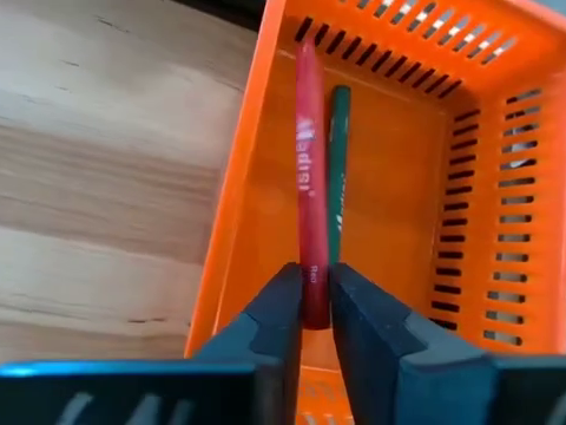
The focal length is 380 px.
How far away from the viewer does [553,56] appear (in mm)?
140

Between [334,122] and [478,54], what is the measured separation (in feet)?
0.203

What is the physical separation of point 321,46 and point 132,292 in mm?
120

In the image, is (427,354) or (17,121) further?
(17,121)

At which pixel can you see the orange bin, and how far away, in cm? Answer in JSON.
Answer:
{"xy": [513, 237], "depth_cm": 14.4}

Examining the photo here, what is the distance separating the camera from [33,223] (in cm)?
12.6

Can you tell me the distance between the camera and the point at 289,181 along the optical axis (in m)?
0.155

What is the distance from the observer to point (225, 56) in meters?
0.154

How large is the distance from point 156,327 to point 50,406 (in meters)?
0.102

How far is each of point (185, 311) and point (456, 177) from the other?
130 mm

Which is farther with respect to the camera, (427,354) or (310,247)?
(310,247)

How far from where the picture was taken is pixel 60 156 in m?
0.131

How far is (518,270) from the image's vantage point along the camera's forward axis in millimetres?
139

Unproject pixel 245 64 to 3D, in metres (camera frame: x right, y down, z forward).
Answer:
(-0.015, -0.061, 0.157)

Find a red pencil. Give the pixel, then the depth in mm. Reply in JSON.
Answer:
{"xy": [307, 155], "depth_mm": 104}

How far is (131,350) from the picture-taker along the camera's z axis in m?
0.131

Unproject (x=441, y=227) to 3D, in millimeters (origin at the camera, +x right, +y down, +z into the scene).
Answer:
(71, 7, 172)

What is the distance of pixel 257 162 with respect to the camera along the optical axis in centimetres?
15.2

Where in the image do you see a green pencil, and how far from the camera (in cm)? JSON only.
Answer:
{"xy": [339, 167], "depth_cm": 15.6}

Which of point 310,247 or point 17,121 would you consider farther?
point 17,121
